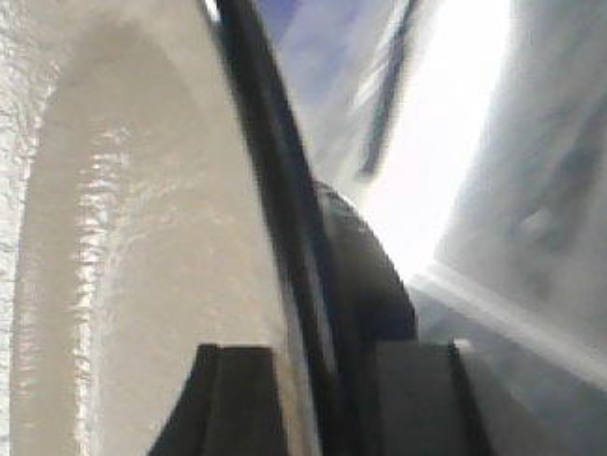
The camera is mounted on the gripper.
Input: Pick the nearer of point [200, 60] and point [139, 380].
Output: point [200, 60]
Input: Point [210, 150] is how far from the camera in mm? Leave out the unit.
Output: 172
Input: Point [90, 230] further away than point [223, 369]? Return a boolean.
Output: True
